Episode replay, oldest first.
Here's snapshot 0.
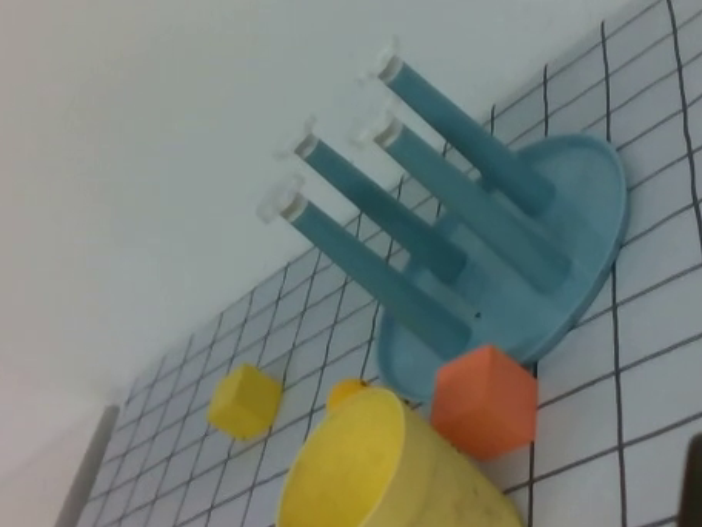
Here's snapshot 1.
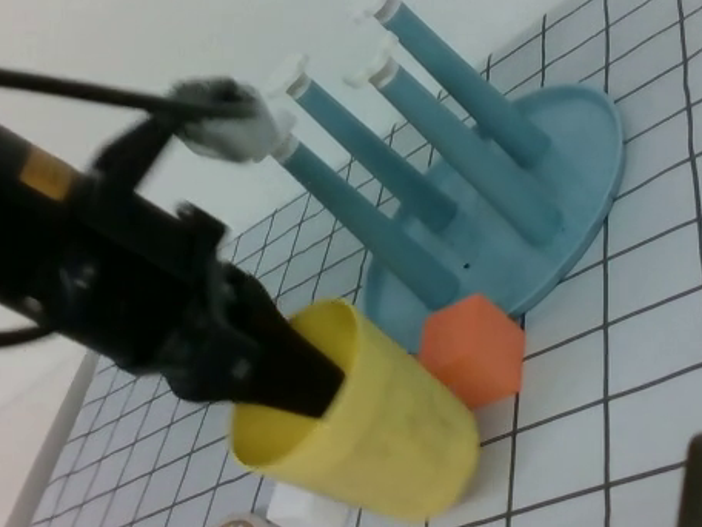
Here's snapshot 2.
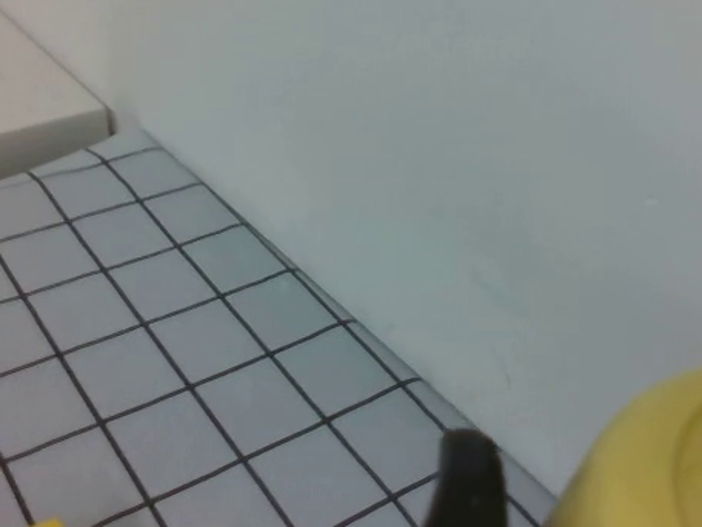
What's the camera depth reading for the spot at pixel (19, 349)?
around 42.6 centimeters
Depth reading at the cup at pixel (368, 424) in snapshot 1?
around 32.1 centimeters
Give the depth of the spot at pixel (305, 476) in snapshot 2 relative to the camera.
around 37.2 centimeters
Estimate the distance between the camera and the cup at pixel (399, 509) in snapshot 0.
around 32.0 centimeters
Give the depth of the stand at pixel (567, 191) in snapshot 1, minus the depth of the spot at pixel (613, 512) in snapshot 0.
10.0 centimeters
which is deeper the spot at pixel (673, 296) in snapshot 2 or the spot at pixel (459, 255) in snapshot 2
the spot at pixel (459, 255) in snapshot 2
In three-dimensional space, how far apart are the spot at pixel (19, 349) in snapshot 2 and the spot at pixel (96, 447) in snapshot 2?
around 7.4 centimeters
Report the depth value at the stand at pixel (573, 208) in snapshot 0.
around 45.4 centimeters
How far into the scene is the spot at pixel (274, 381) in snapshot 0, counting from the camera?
around 58.5 centimeters
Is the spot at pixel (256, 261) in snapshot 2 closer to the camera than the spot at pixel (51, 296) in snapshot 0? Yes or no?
yes
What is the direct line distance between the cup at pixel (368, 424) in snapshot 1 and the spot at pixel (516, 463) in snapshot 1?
around 7.4 centimeters
